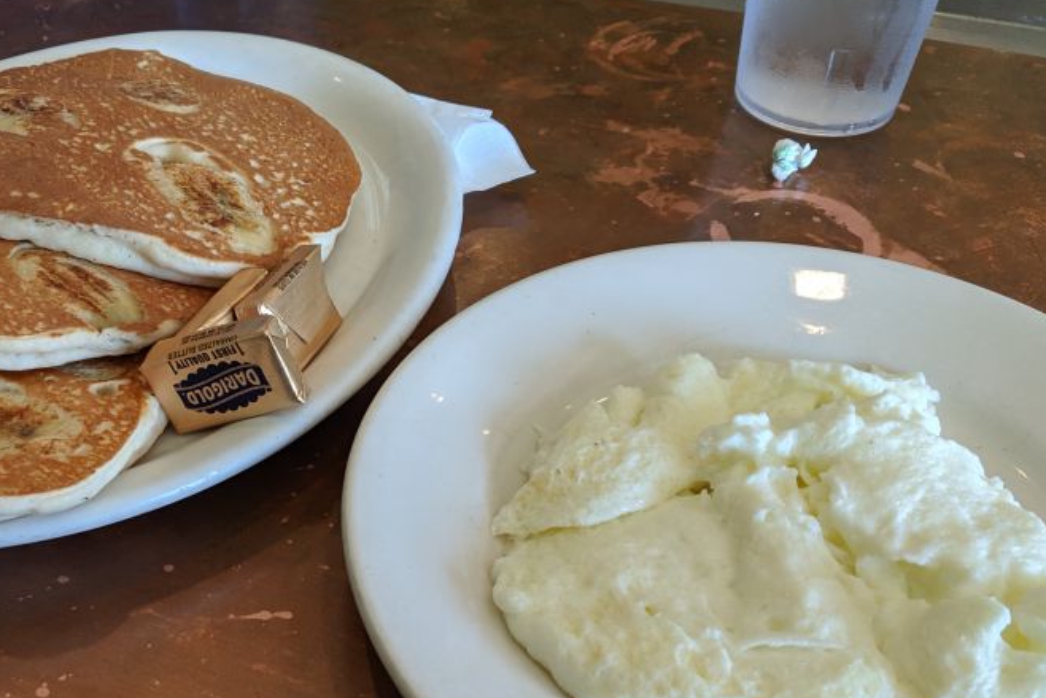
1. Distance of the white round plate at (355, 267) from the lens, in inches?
about 20.8 in
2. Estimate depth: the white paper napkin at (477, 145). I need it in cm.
about 61.1 cm
